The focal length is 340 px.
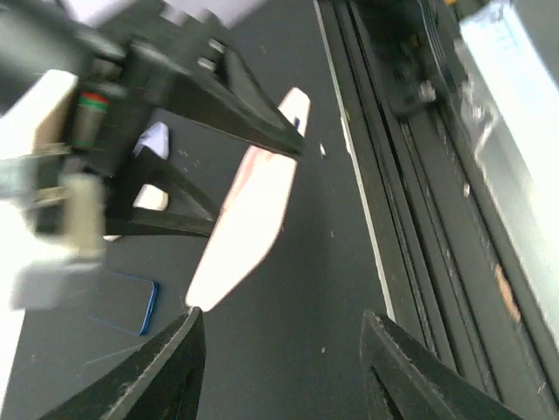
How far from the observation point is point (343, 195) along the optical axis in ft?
1.12

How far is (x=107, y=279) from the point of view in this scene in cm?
51.7

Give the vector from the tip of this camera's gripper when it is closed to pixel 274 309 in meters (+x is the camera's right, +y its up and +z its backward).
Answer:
(-0.007, -0.064, -0.247)

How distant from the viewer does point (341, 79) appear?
0.40m

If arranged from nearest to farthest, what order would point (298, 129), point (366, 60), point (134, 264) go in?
point (298, 129) → point (366, 60) → point (134, 264)

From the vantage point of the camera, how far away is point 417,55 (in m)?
0.33

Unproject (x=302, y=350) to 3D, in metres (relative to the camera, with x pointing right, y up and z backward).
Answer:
(0.020, -0.125, -0.311)

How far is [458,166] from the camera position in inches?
11.26

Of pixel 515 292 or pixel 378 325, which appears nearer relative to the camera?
pixel 378 325

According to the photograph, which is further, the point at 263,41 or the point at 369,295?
the point at 263,41

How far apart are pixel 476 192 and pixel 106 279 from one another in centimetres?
50.2

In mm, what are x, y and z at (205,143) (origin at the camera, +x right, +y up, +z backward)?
(-110, 100, -502)

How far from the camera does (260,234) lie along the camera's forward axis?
14.8 cm

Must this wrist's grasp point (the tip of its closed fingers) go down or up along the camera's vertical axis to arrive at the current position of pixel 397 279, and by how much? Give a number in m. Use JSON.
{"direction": "down", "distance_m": 0.023}

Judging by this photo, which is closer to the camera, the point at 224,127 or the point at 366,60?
the point at 224,127

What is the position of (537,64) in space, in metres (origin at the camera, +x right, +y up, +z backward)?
(0.208, 0.119, -0.274)

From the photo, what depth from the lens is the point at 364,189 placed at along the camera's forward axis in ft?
1.08

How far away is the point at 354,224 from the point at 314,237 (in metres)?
0.04

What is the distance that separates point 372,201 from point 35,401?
23.57 inches

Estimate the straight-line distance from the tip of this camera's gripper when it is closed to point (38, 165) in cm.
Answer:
9.2

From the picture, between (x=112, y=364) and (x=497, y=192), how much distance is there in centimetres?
49.1

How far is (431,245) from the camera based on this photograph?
27.7 centimetres

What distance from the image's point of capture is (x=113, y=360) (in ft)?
1.50

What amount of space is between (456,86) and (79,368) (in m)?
0.60

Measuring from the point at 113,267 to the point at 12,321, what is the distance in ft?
0.99

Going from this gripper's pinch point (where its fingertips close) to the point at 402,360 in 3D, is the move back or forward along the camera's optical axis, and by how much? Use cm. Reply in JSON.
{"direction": "back", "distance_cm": 2.4}

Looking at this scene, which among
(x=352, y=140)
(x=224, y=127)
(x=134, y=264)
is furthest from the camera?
(x=134, y=264)
